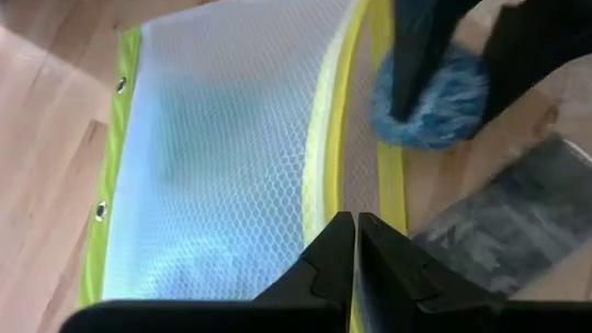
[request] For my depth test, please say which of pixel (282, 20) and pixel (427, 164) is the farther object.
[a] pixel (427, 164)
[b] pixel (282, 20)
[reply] b
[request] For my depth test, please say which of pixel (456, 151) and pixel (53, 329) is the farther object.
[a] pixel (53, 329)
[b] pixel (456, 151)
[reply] a
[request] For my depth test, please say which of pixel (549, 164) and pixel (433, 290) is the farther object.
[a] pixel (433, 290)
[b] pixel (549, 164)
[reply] b
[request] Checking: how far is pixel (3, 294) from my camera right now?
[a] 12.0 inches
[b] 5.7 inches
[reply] a
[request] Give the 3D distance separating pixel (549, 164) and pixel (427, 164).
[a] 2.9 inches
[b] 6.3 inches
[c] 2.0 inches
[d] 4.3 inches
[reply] a
